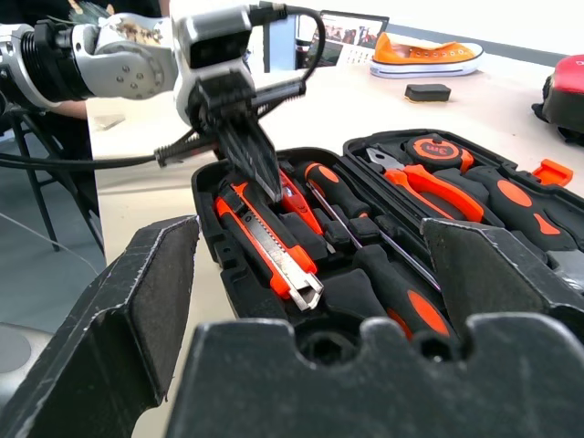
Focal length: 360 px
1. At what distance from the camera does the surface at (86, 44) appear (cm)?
27.6cm.
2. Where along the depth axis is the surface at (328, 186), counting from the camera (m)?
0.312m.
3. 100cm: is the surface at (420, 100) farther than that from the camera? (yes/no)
No.
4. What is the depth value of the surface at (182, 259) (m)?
0.088m.
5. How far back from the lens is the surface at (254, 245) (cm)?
24.0cm.
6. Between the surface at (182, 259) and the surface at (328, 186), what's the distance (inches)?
9.3in.
